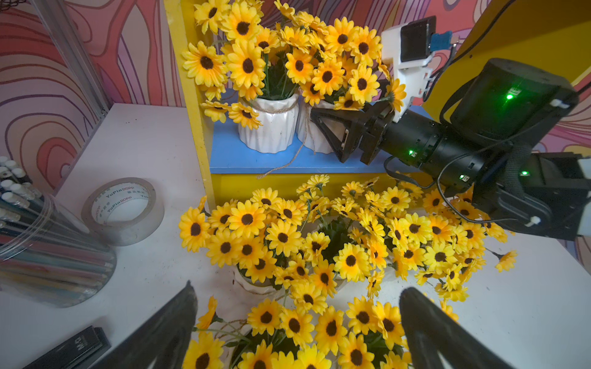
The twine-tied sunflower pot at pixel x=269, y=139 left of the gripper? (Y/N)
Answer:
Y
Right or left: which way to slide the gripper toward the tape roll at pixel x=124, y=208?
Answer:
left
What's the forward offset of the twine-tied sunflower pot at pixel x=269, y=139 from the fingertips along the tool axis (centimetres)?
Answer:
roughly 22.6 centimetres
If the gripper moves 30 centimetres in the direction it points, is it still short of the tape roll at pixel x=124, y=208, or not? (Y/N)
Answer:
N
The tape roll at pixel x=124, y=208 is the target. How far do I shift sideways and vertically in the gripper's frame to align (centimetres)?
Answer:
31.0 centimetres left and 11.9 centimetres down
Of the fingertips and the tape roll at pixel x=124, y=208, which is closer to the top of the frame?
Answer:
the tape roll at pixel x=124, y=208
